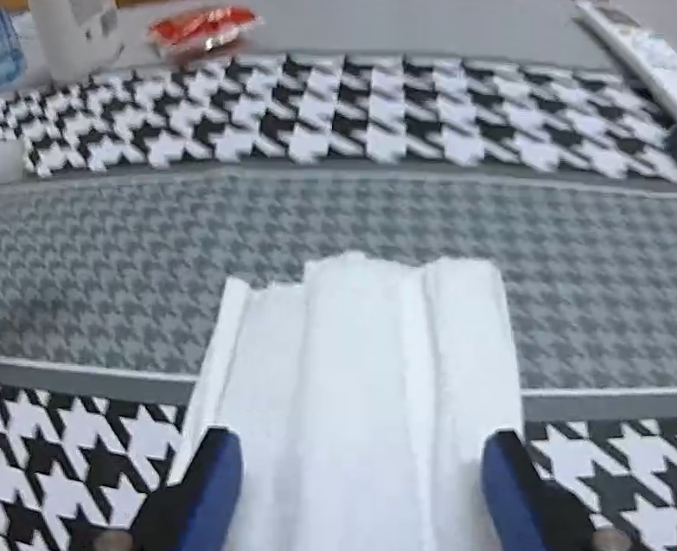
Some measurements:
How much extra depth does the spot at pixel (1, 101) have over the spot at pixel (553, 549)? Reply in plain English. Answer: The spot at pixel (1, 101) sits 26.1 centimetres further back.
How far back from the lens is the spot at pixel (67, 429)? Reply in plain English. Answer: Depth: 14.8 centimetres.
Give the range difference of the spot at pixel (451, 80) relative to the spot at pixel (150, 422). Reply in plain English. Answer: Around 13.6 centimetres deeper.
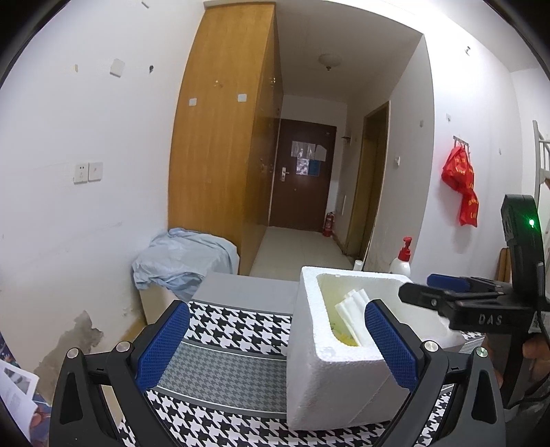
How far back from the lens is the spot at pixel (392, 161)? Reply in plain English. Answer: Depth: 175.4 centimetres.
Give the range difference of the spot at pixel (179, 172) relative to the spot at pixel (238, 400). Reply in plain English. Answer: Around 112.2 centimetres deeper.
